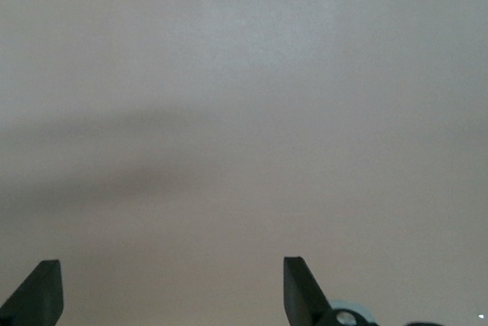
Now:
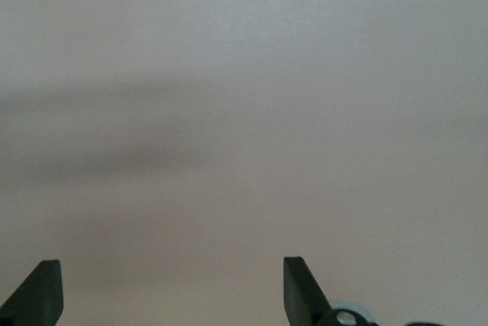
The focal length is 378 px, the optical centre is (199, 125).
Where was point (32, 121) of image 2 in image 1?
[26, 150]
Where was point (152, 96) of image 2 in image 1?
[139, 123]
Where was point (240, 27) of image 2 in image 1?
[220, 56]
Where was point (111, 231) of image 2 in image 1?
[103, 256]
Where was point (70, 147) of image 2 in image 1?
[62, 174]
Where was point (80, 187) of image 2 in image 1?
[72, 213]
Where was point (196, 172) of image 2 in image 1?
[184, 194]
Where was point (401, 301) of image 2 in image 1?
[392, 317]
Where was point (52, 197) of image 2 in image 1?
[45, 224]
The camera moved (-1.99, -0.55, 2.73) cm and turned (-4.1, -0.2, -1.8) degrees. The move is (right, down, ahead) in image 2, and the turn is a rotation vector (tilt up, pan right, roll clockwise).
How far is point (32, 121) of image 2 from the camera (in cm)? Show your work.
In image 1: (26, 150)
Lens distortion: small
Corrected for the turn = (26, 150) rotated by (4.1, 0.2, 1.8) degrees = (28, 117)
Parallax in x = 28 - 32 = -4 px, too small to triangulate
Estimated depth ≈ 55.8 cm
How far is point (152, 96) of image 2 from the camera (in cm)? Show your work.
In image 1: (139, 123)
Lens distortion: small
Corrected for the turn = (139, 123) rotated by (4.1, 0.2, 1.8) degrees = (141, 94)
Parallax in x = 141 - 152 = -11 px
Pixels from centre = 141 - 199 = -58 px
Depth = (focal length * move right - pixels from centre * move ahead) / parallax = (378 * (-1.99) - (-58) * 2.73) / (-11) = (-752.22 - (-158.34)) / (-11) = -593.88 / (-11) = 54.0 cm
